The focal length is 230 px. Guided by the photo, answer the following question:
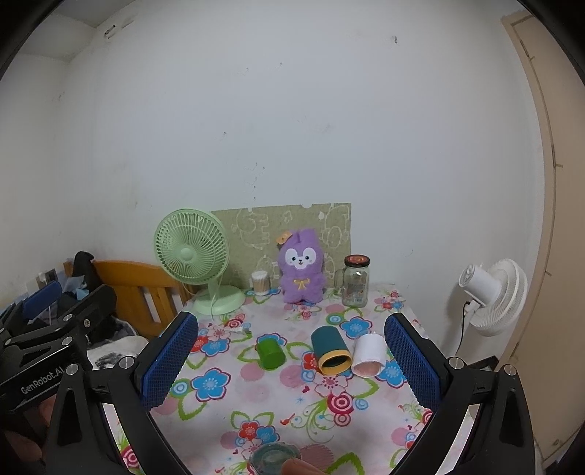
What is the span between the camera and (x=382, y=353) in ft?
1.200

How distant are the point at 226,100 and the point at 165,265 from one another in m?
0.554

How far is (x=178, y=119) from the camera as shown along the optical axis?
0.622 metres

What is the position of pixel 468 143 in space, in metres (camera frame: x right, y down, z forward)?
(0.658, -0.395, 0.569)

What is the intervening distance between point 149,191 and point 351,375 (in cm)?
86.3

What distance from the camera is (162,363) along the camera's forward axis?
6.9 centimetres

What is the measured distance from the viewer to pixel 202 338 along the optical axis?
20.69 inches

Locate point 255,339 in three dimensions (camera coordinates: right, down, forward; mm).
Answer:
(-86, 221, 522)

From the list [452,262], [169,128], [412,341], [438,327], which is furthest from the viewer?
[438,327]

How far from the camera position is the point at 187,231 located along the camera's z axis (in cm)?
52.4

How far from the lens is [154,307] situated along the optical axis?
33.78 inches

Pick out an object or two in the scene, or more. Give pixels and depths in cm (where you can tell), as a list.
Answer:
- green cup (270, 353): 41.5 cm
- handle (339, 279)
- purple plush rabbit (302, 267): 65.4 cm
- white fan (494, 296)
- flowered cloth (293, 398): 34.6 cm
- white cup (369, 354): 36.1 cm

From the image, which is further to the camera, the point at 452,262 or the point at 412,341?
the point at 452,262

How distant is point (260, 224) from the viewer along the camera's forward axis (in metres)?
0.725

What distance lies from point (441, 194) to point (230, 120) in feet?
2.469

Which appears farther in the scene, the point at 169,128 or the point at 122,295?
the point at 122,295

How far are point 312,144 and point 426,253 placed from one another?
0.548 m

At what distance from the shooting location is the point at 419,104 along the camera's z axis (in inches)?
21.78
